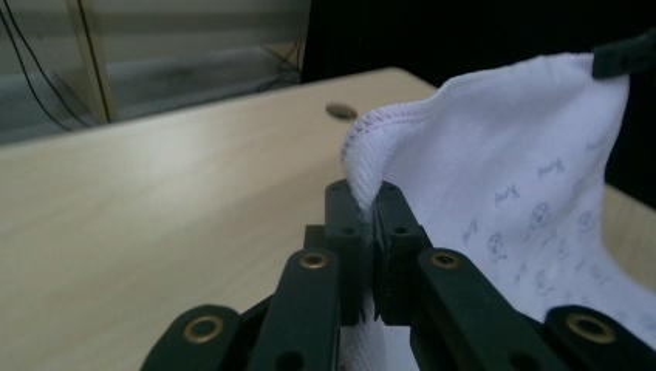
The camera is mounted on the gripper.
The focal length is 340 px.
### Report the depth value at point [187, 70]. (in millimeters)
1806

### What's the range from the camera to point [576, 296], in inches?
10.9

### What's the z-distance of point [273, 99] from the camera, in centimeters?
47.7

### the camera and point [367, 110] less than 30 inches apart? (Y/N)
Y

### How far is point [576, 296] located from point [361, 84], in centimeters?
43.3

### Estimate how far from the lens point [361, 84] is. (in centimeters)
58.3

